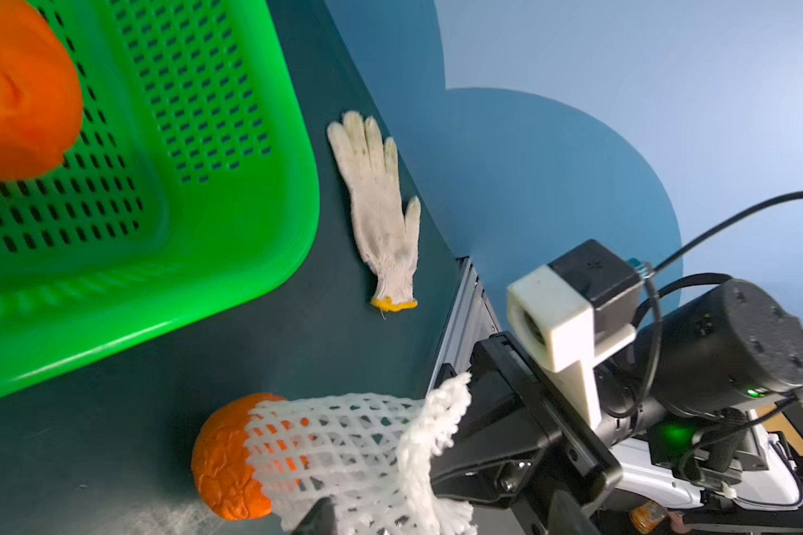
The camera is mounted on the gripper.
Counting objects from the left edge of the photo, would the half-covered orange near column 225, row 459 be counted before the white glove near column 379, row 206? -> yes
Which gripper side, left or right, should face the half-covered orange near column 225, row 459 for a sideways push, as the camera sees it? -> left
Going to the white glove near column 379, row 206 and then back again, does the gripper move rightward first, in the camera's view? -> no
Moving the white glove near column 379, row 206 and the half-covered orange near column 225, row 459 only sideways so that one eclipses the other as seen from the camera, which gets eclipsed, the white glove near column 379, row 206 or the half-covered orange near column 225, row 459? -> the white glove
